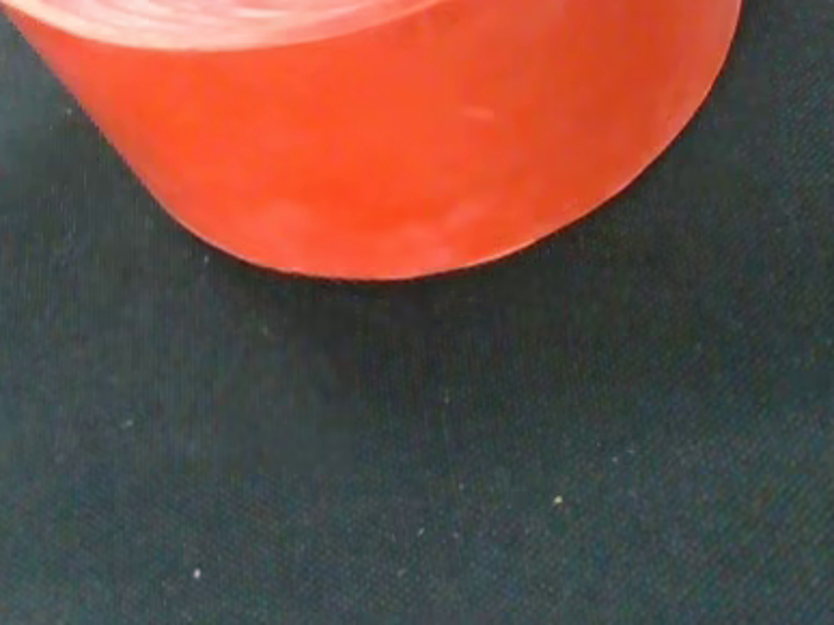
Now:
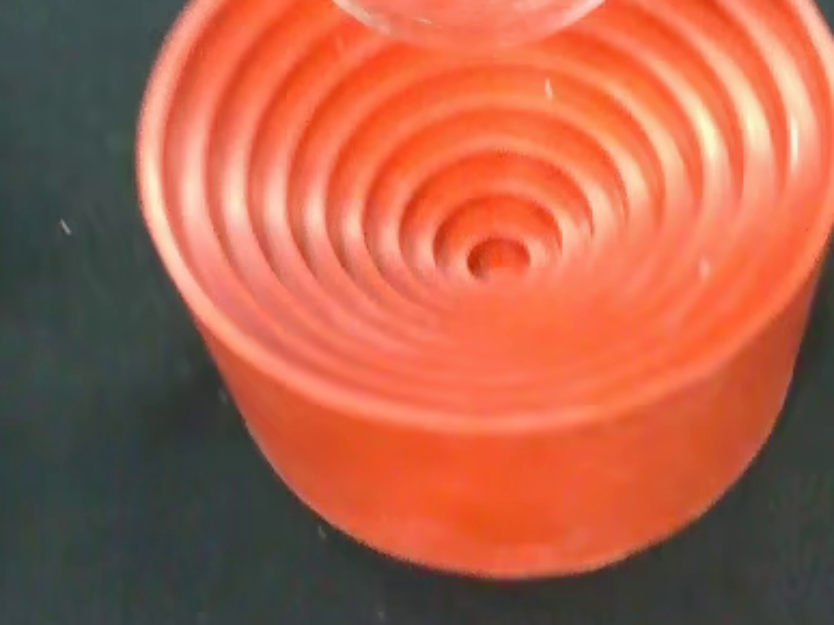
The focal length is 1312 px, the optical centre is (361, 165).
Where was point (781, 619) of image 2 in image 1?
[711, 297]
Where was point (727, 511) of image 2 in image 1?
[652, 192]
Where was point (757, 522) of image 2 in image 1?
[686, 199]
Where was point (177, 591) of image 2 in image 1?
[53, 329]
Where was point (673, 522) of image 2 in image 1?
[582, 201]
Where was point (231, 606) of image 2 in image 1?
[109, 339]
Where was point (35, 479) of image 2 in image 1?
out of view
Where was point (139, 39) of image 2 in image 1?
out of view
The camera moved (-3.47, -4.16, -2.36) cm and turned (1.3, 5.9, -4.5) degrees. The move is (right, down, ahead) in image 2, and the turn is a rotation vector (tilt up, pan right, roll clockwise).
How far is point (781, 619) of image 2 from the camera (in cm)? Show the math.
Match in image 1: (711, 297)
Lens distortion: small
Corrected for the turn = (711, 297) rotated by (-1.3, -5.9, 4.5) degrees = (558, 345)
Disparity in y = 345 − 619 = -274 px
Pixels from centre = 345 − 165 = 180 px
Depth = (focal length × move down − pixels from centre × move ahead) / disparity = (1312 × (-4.16) − 180 × (-2.36)) / (-274) = (-5457.92 − (-424.8)) / (-274) = -5033.12 / (-274) = 18.4 cm
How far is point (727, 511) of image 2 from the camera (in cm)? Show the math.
Match in image 1: (652, 192)
Lens distortion: small
Corrected for the turn = (652, 192) rotated by (-1.3, -5.9, 4.5) degrees = (509, 238)
Disparity in y = 238 − 511 = -273 px
Pixels from centre = 238 − 165 = 73 px
Depth = (focal length × move down − pixels from centre × move ahead) / disparity = (1312 × (-4.16) − 73 × (-2.36)) / (-273) = (-5457.92 − (-172.28)) / (-273) = -5285.64 / (-273) = 19.4 cm
